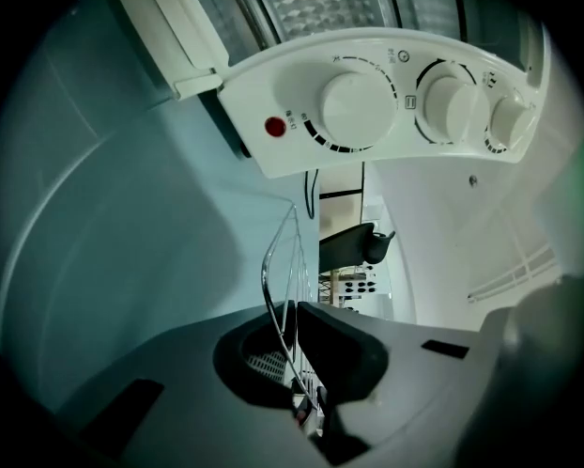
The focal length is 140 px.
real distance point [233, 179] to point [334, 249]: 78 cm
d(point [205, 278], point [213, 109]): 12 cm
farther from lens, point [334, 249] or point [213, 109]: Point [334, 249]
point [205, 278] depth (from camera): 8 cm
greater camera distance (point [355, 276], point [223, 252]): Point [355, 276]
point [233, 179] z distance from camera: 11 cm
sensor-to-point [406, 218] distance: 277 cm
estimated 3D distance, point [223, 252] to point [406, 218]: 383 cm
